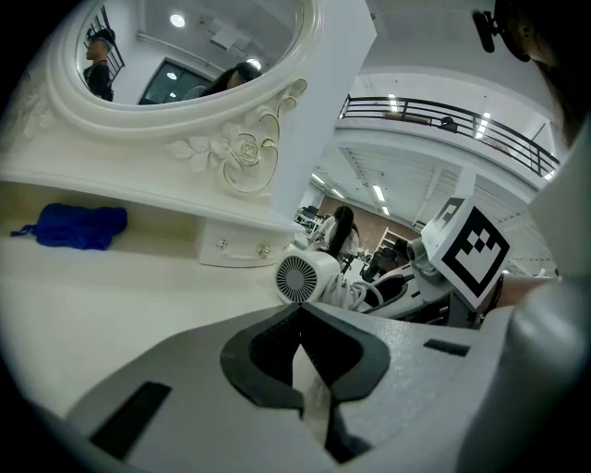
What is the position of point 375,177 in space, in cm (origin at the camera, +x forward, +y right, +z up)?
(337.9, 212.7, 156.8)

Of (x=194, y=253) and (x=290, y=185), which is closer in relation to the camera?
(x=194, y=253)

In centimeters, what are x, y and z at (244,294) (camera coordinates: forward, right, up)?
(17.2, -7.1, -7.9)

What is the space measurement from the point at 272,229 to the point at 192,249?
0.139 metres

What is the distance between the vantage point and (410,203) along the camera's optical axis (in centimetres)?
344.4

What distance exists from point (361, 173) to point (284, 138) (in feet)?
13.107

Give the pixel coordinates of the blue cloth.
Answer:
(74, 227)

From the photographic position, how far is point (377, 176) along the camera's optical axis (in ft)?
10.811

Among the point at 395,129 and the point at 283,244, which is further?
the point at 395,129

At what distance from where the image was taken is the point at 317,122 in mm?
359

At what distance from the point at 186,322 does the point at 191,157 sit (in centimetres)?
24.9

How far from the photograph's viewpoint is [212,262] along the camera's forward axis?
18.7cm

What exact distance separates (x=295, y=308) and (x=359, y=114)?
141.48 inches

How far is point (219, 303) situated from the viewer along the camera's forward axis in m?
0.140

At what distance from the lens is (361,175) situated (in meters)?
3.561

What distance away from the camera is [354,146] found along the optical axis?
2.301 m

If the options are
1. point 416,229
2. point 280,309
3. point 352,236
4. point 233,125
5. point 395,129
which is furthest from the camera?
point 416,229

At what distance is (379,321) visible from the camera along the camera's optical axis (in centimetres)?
6.3
